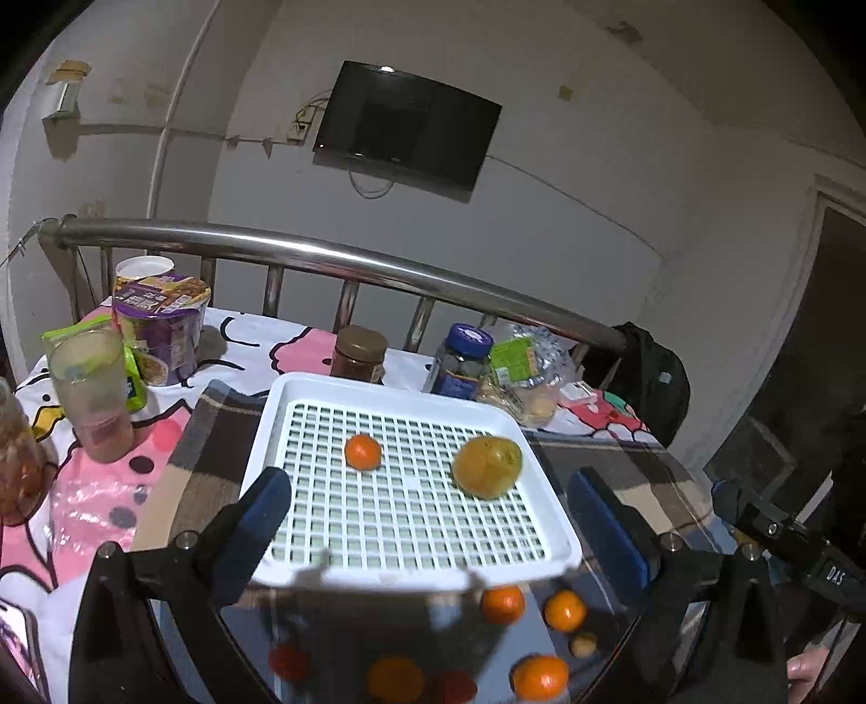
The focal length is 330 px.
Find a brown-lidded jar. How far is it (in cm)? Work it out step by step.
Pixel: (359, 350)
Edge pixels: (334, 349), (383, 357)
Size in pixels = sqrt((383 - 334)^2 + (357 - 349)^2) = 50 px
Real size ≈ 6.7 cm
Depth = focal length * real size / size in pixels = 330 * 6.7 / 50 = 44.2 cm
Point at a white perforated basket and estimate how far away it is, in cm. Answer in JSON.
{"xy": [398, 526], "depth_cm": 27.9}
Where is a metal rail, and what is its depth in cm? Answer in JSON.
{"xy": [277, 250], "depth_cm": 50.3}
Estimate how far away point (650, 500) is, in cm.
43.1
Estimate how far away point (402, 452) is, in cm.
37.0
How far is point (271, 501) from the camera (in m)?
0.09
